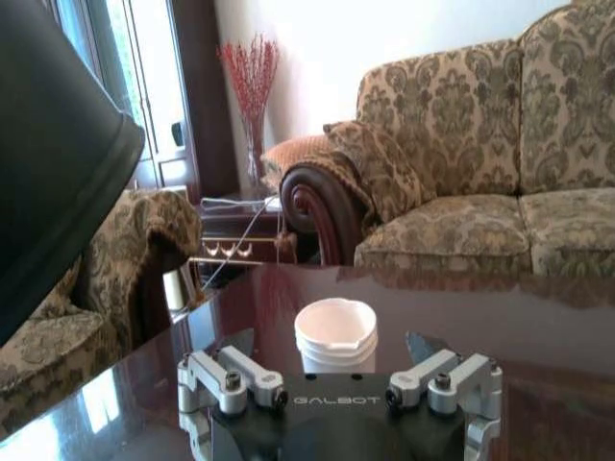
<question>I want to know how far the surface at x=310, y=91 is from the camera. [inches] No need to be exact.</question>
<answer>Estimated at 84 in.</answer>
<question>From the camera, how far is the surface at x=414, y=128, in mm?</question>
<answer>The depth is 1528 mm.</answer>
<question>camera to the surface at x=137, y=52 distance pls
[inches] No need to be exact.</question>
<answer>Estimated at 89 in.</answer>
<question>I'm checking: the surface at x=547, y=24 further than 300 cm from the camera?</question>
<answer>no</answer>
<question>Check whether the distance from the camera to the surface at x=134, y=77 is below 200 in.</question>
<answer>yes</answer>
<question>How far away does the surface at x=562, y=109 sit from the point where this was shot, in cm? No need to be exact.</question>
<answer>The surface at x=562, y=109 sits about 125 cm away.</answer>
